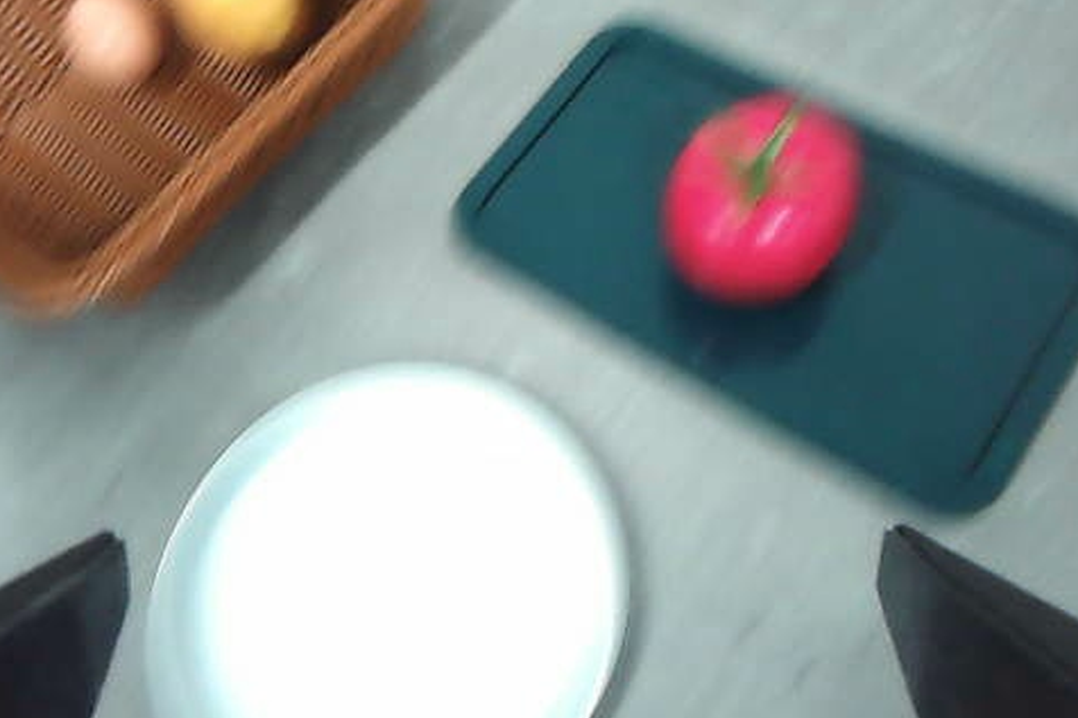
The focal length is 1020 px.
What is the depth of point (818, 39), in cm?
51.8
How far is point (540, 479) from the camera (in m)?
0.425
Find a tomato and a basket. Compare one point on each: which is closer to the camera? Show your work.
Tomato: pixel (764, 184), depth ≈ 40.4 cm
Basket: pixel (69, 189), depth ≈ 52.3 cm
Comparison: 40.4 < 52.3
Closer to the camera: tomato
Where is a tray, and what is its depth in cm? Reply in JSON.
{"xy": [925, 359], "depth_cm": 43.2}
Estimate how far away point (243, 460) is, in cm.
43.8
